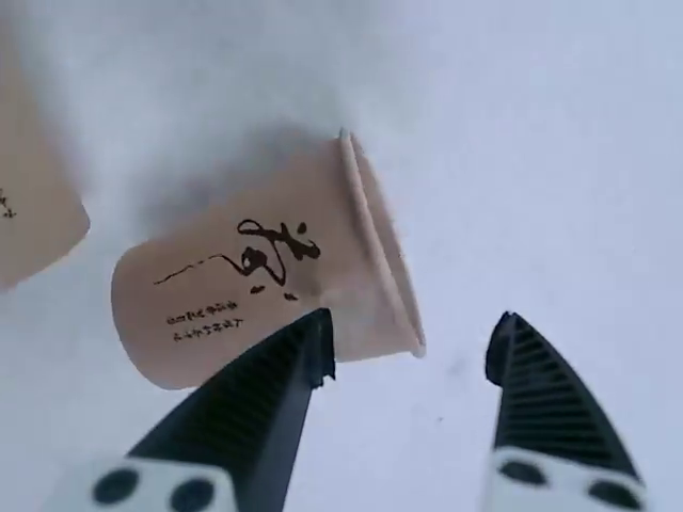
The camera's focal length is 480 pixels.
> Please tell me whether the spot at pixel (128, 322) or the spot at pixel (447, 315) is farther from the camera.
The spot at pixel (447, 315).
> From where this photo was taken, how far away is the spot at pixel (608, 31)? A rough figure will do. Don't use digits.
One hundred eighty-one millimetres.
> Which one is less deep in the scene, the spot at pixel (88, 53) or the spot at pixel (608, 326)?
The spot at pixel (88, 53).
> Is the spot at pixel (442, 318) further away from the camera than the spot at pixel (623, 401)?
Nope.
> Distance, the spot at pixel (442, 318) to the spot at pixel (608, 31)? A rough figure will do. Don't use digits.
One hundred thirty-two millimetres.
